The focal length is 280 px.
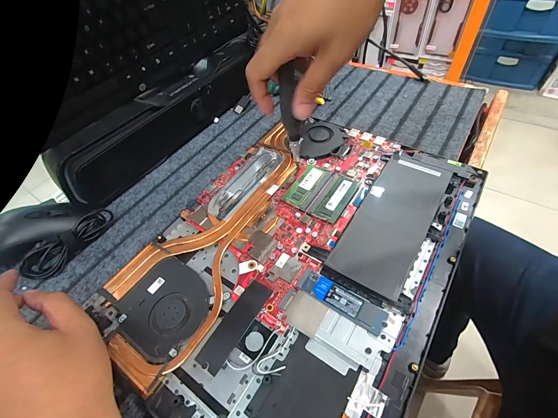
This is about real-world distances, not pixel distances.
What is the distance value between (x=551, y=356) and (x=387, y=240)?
0.203 meters

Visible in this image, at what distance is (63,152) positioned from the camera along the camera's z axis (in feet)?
1.085

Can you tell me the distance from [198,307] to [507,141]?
1856mm

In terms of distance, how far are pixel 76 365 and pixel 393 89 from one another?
0.561 m

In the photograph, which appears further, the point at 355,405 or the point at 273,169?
the point at 273,169

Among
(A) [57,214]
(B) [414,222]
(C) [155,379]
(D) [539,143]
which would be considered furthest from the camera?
(D) [539,143]

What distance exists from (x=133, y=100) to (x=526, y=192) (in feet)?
5.271

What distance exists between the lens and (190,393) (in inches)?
8.89

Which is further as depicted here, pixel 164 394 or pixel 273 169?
pixel 273 169

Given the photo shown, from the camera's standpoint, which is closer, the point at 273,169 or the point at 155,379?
the point at 155,379

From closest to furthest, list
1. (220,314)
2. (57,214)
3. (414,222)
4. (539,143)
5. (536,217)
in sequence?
(220,314) < (414,222) < (57,214) < (536,217) < (539,143)

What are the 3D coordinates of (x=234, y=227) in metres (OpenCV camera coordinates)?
(-0.051, 0.021, 0.314)

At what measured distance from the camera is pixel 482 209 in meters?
1.316

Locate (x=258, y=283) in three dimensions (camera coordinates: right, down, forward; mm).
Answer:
(-20, 73, 272)

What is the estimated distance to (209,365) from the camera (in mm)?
229

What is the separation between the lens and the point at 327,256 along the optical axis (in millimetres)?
280

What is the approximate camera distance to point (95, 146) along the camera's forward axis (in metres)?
0.343

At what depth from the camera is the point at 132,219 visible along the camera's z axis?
36.5 centimetres

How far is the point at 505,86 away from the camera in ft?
6.164

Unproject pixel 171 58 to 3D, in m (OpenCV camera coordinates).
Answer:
(-0.155, -0.217, 0.399)

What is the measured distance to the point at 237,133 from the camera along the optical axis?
0.458 m

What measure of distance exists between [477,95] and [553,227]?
3.815ft

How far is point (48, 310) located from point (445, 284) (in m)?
0.339
